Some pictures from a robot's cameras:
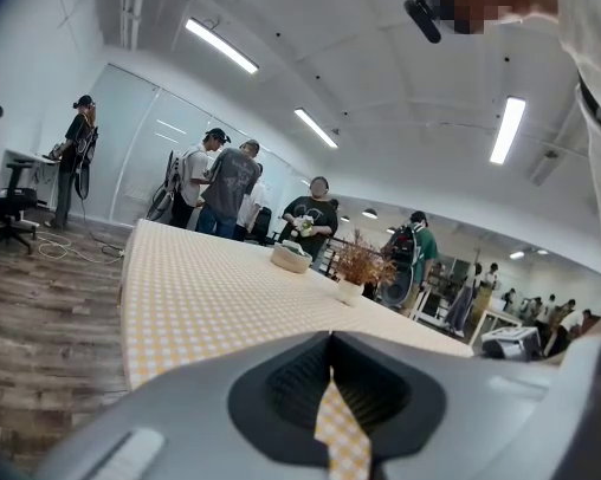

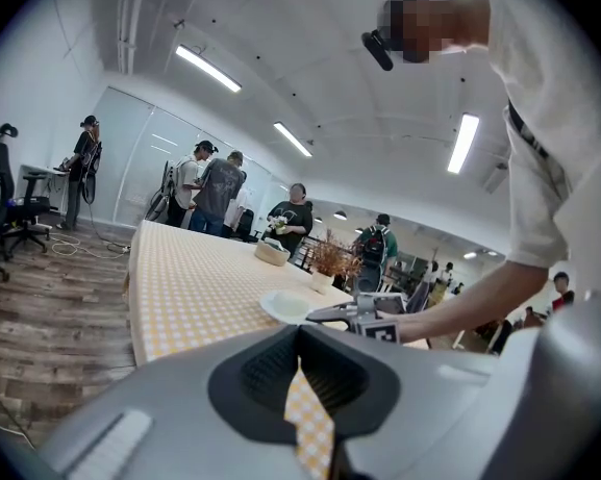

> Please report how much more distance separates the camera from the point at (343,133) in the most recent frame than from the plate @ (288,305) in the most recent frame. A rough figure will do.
10ft
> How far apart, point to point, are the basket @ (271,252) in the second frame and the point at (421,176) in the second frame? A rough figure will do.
13ft
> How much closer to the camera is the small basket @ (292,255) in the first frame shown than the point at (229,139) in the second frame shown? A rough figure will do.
8ft
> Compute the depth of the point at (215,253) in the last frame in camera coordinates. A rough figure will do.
2ft
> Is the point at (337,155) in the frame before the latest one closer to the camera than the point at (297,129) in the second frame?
nope
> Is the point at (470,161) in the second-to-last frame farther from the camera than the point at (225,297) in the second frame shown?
yep
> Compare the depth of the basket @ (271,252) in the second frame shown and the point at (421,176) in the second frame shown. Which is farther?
the point at (421,176) in the second frame shown
